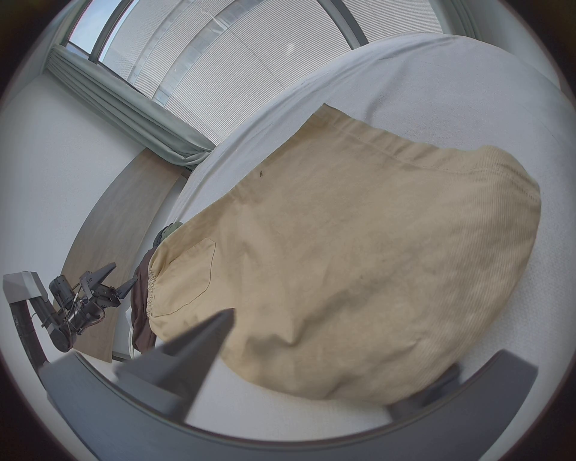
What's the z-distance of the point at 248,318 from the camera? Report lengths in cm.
12.8

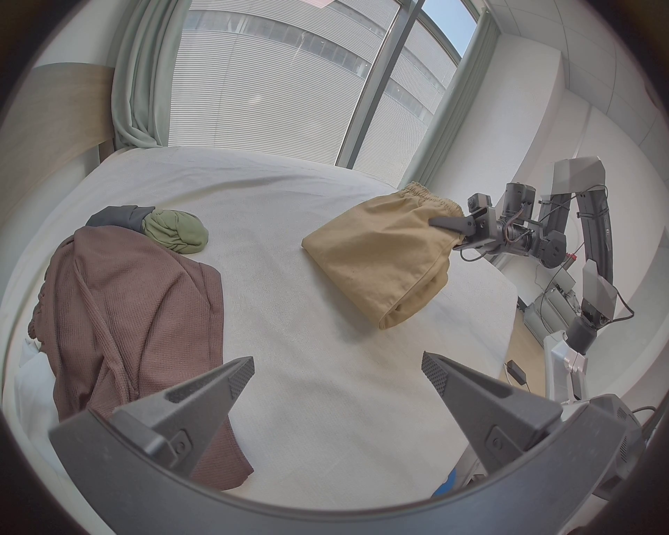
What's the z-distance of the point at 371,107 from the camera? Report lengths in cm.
107.6

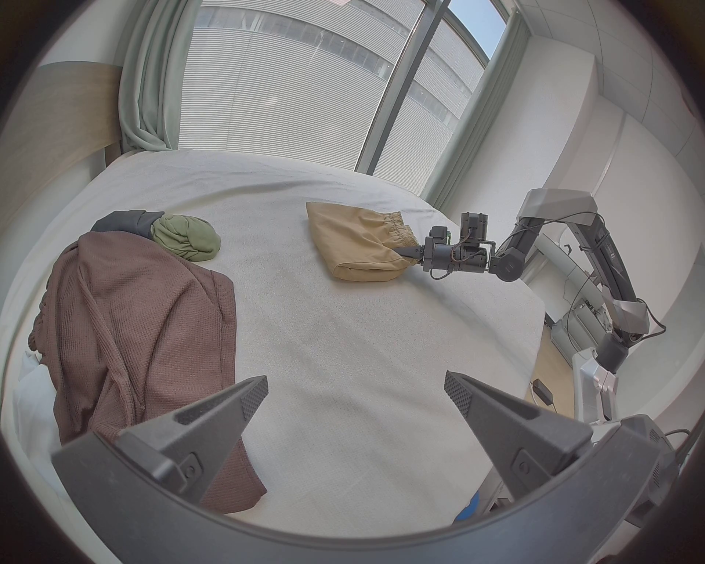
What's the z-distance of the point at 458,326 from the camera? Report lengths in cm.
36.8

